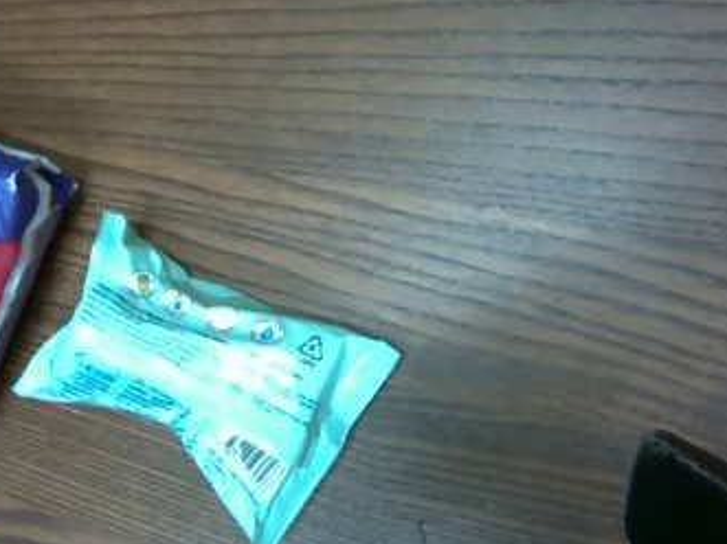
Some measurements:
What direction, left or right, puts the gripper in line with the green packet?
The answer is left.
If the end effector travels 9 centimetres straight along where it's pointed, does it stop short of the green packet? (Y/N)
Y
